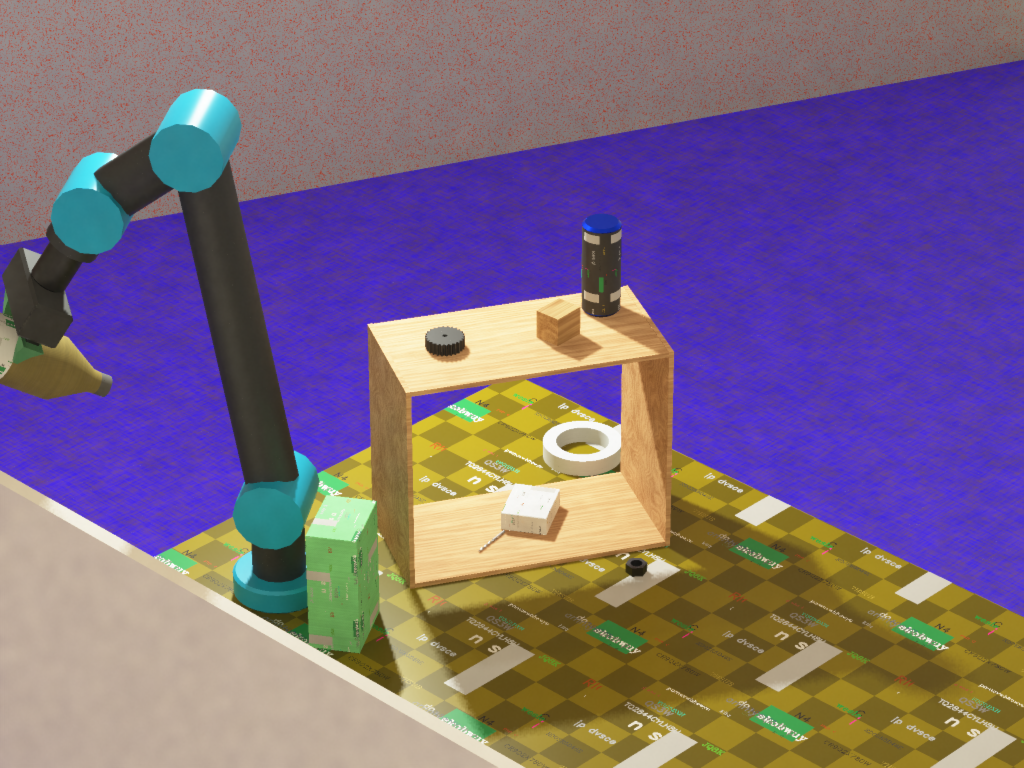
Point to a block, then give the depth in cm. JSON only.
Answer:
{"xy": [558, 322], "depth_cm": 487.9}

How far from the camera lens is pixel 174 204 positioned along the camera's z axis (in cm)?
756.3

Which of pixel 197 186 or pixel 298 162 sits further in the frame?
pixel 298 162

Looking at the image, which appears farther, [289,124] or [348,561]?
[289,124]

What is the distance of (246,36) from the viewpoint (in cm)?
744.6

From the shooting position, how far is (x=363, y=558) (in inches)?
187.68

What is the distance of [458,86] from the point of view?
7.689 meters

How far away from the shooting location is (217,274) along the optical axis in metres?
4.670

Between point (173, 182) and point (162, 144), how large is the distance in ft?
0.174

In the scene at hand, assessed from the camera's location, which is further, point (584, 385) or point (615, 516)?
point (584, 385)

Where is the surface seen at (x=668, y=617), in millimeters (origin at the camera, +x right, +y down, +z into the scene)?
(207, 309, 4876)

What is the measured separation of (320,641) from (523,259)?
8.738 feet

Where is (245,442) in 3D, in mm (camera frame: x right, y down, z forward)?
(-347, 76, 4792)

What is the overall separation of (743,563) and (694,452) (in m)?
1.746

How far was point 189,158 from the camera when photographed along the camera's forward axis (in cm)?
457.6

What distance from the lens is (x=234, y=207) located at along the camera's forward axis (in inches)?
182.93

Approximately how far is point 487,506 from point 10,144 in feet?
8.312

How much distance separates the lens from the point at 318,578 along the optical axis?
4.760m
